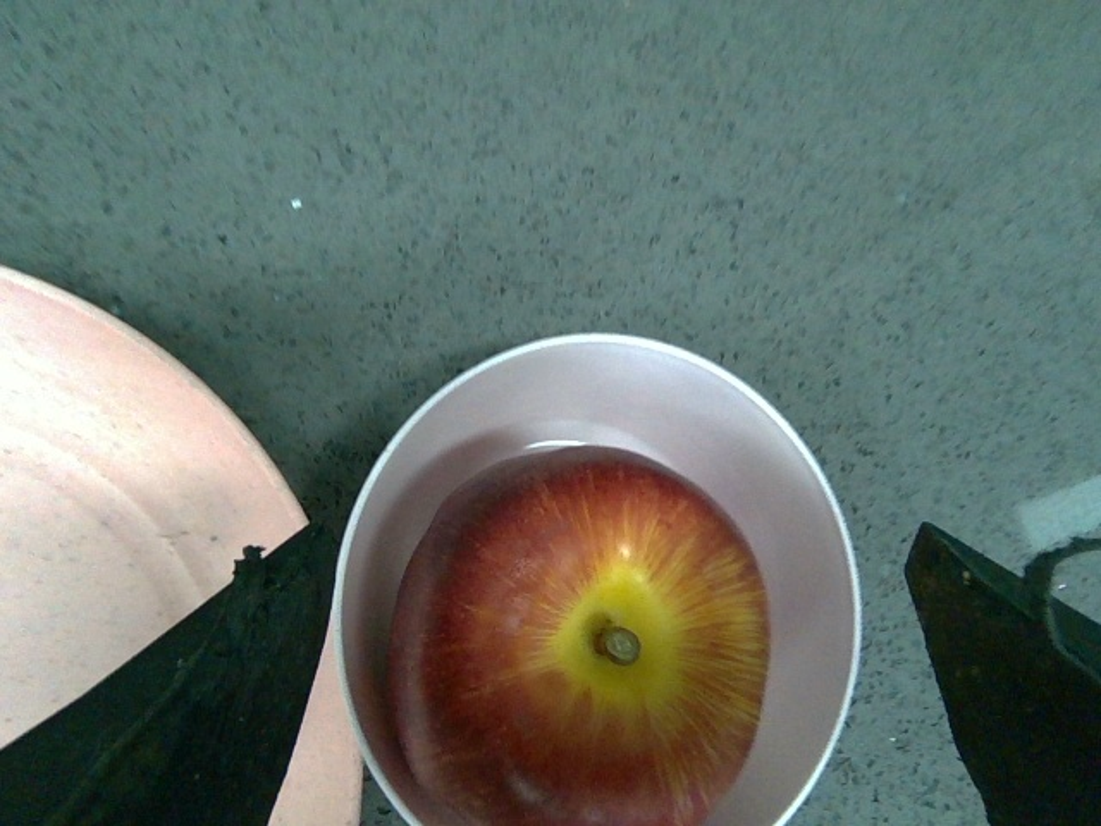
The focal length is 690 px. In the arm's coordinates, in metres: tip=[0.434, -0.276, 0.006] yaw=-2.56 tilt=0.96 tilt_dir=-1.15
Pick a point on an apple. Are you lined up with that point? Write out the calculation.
Apple: pixel (578, 653)
Where the gripper would land if lowered vertically: (580, 573)
Offset right in the picture ≈ 0.000 m
Offset up in the picture ≈ -0.013 m
Picture right, in the arm's axes = (cos(yaw), sin(yaw)) = (cos(-2.56), sin(-2.56)) = (-0.836, -0.549)
Picture up, in the arm's axes = (-sin(yaw), cos(yaw)) = (0.549, -0.836)
Move = offset right · picture right + offset up · picture up = 0.000 · (-0.836, -0.549) + (-0.013) · (0.549, -0.836) = (-0.007, 0.011) m
Target = tip + move = (0.434, -0.276) + (-0.007, 0.011) = (0.427, -0.265) m
Length of the move = √((-0.007)² + 0.011²) = 0.013 m
Lined up (within 0.02 m)? 0.013 < 0.02, so yes
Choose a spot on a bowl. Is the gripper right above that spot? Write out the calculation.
Bowl: pixel (644, 396)
Where the gripper would land if lowered vertically: (580, 573)
Offset right in the picture ≈ 0.025 m
Offset up in the picture ≈ 0.051 m
Picture right, in the arm's axes = (cos(yaw), sin(yaw)) = (cos(-2.56), sin(-2.56)) = (-0.836, -0.549)
Picture up, in the arm's axes = (-sin(yaw), cos(yaw)) = (0.549, -0.836)
Move = offset right · picture right + offset up · picture up = 0.025 · (-0.836, -0.549) + 0.051 · (0.549, -0.836) = (0.007, -0.056) m
Target = tip + move = (0.434, -0.276) + (0.007, -0.056) = (0.441, -0.332) m
Length of the move = √(0.007² + (-0.056)²) = 0.056 m
Lined up (within 0.02 m)? 0.056 ≥ 0.02, so no
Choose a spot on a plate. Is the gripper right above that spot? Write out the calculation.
Plate: pixel (135, 482)
Where the gripper would land if lowered vertically: (580, 573)
Offset right in the picture ≈ -0.093 m
Offset up in the picture ≈ 0.026 m
Picture right, in the arm's axes = (cos(yaw), sin(yaw)) = (cos(-2.56), sin(-2.56)) = (-0.836, -0.549)
Picture up, in the arm's axes = (-sin(yaw), cos(yaw)) = (0.549, -0.836)
Move = offset right · picture right + offset up · picture up = -0.093 · (-0.836, -0.549) + 0.026 · (0.549, -0.836) = (0.092, 0.029) m
Target = tip + move = (0.434, -0.276) + (0.092, 0.029) = (0.526, -0.247) m
Length of the move = √(0.092² + 0.029²) = 0.096 m
Lined up (within 0.02 m)? 0.096 ≥ 0.02, so no
